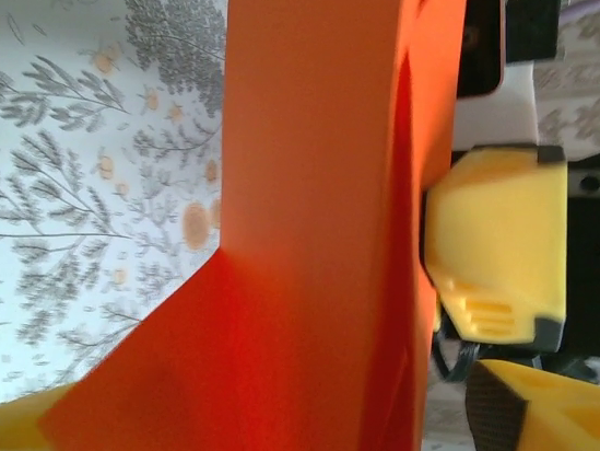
Is the paper @ (x=316, y=235) more in the foreground than the spot at pixel (x=210, y=192)? yes
How far is the paper @ (x=316, y=235) away from the spot at pixel (x=210, y=192) in centimetres? 30.4
What depth does the camera see the spot at pixel (x=166, y=88) at in centimetres? 31.8
camera distance: the spot at pixel (x=503, y=80) less than the spot at pixel (x=124, y=379)? no
Does the spot at pixel (x=60, y=124) fall at a range of less than 10cm from the camera? no
